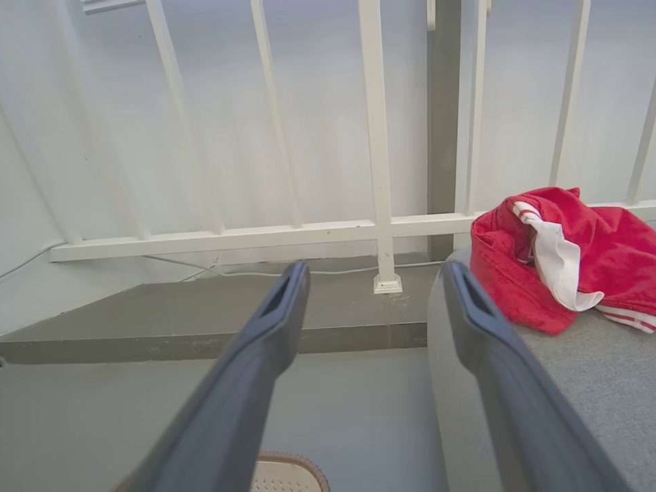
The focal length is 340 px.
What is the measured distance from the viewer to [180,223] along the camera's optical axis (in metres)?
1.151

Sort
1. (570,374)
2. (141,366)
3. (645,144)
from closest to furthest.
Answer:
(570,374)
(645,144)
(141,366)

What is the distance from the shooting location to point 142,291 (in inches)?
41.23

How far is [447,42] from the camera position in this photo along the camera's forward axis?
2.533 feet

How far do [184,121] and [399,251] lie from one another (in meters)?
0.692

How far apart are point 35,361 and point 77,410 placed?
273 mm

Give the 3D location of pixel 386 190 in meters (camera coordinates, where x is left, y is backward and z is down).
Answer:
(-0.134, -0.755, -0.126)

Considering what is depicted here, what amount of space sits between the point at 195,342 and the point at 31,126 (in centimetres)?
63.6

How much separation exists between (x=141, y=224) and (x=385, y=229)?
1.992 ft

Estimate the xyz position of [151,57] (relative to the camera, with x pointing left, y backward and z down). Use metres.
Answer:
(0.470, -0.925, -0.504)

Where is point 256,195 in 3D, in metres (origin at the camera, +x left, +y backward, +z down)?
(0.221, -1.074, -0.159)

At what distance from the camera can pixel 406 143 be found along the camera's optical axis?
37.29 inches

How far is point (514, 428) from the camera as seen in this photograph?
2.31 inches

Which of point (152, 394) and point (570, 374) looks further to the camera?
point (152, 394)

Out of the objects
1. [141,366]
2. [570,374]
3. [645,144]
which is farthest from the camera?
[141,366]

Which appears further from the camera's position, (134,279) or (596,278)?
(134,279)

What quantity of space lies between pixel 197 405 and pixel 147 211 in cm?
114.1

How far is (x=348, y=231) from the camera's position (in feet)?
2.650

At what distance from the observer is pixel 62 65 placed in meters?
0.829

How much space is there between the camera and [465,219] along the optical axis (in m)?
0.760

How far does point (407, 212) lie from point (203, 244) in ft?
1.949

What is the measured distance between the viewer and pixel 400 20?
813mm

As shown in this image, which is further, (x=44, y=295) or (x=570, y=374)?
(x=44, y=295)
